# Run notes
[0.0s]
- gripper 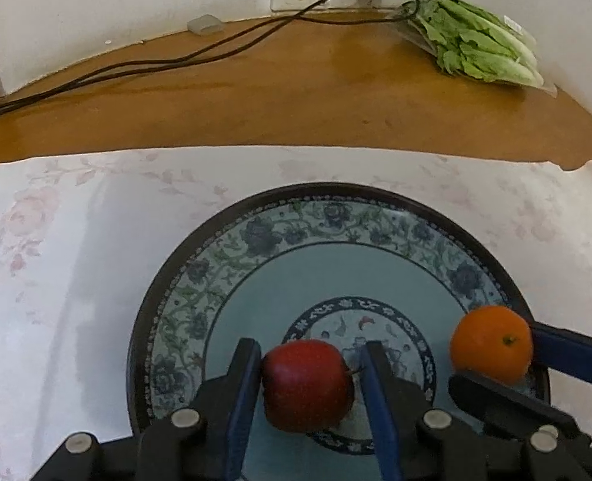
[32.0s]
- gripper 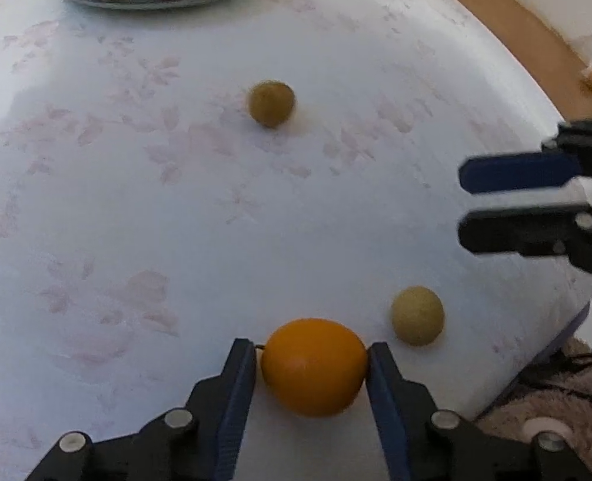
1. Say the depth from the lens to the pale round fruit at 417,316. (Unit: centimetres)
Around 13.4 cm.
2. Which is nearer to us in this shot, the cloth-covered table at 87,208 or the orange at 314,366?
The orange.
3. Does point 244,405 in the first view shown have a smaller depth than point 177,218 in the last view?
Yes.
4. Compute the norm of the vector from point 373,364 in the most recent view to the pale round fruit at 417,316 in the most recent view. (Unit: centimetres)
Around 3.9 cm.
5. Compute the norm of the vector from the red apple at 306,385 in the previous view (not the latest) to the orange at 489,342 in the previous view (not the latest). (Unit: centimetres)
Around 7.3 cm.
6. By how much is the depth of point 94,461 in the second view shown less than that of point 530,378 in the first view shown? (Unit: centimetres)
6.9 cm.
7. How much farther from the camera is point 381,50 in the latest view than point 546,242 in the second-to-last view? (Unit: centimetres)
3.5 cm.
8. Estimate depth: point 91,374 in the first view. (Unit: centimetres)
Around 12.3 cm.
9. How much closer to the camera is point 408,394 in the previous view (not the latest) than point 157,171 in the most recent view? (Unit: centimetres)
6.6 cm.
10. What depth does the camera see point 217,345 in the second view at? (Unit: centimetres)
Around 12.8 cm.
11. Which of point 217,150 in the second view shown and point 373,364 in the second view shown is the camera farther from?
Point 217,150 in the second view shown.
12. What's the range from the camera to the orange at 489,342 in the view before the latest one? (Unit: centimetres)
Around 11.9 cm.
